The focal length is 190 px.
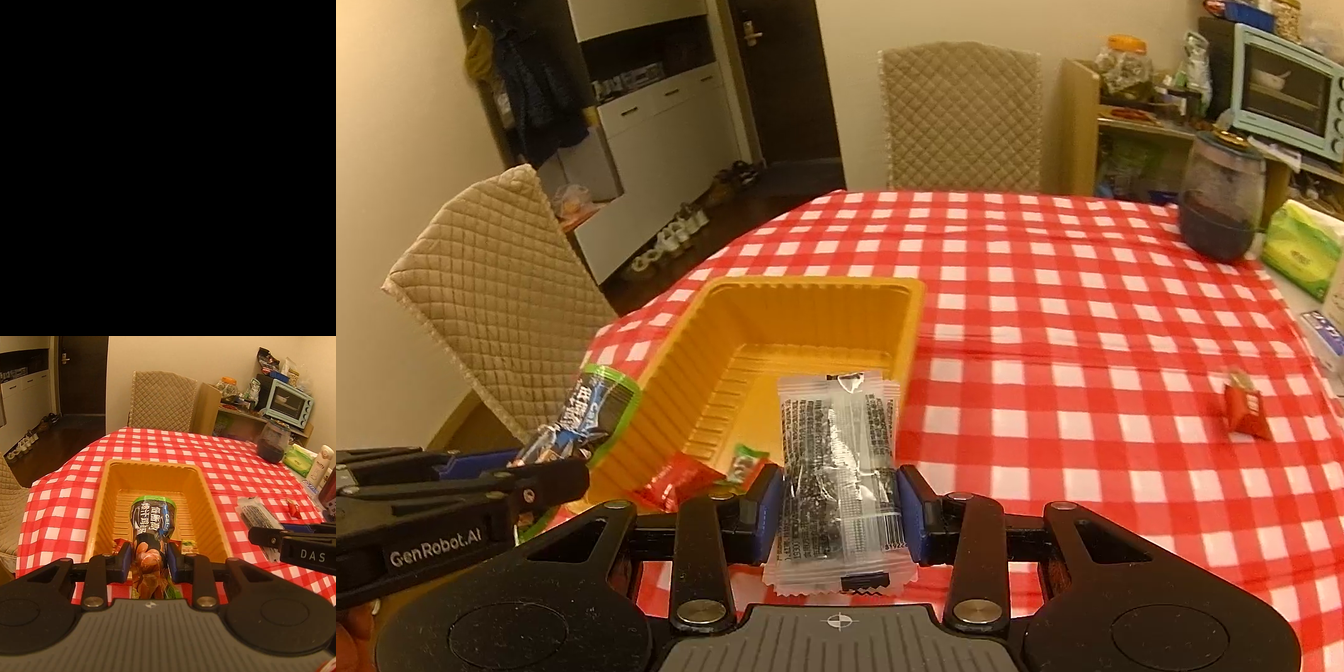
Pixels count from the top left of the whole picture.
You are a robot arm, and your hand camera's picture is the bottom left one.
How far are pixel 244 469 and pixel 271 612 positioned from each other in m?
0.626

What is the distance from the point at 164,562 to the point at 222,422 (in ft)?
5.165

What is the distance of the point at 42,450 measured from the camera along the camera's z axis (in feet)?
6.100

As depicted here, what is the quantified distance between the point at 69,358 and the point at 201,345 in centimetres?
230.7

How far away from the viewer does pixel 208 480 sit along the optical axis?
53.1 centimetres

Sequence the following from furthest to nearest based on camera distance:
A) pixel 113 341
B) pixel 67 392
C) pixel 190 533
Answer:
pixel 67 392, pixel 113 341, pixel 190 533

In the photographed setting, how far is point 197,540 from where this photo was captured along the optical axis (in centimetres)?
36.5

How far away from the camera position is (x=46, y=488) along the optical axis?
1.322 ft

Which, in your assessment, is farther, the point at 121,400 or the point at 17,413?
the point at 17,413

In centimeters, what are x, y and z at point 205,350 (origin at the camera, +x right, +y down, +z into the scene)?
(31.7, -114.2, 109.6)

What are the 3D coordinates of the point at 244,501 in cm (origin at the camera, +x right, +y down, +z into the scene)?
(9.2, -0.3, 21.9)

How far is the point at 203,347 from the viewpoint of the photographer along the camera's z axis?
1.078 m

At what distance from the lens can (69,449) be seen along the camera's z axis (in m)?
1.929

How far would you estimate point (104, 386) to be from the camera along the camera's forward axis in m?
2.459

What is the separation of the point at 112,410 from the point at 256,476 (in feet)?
4.113

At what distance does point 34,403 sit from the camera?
189.9cm

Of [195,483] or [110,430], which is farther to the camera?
[110,430]
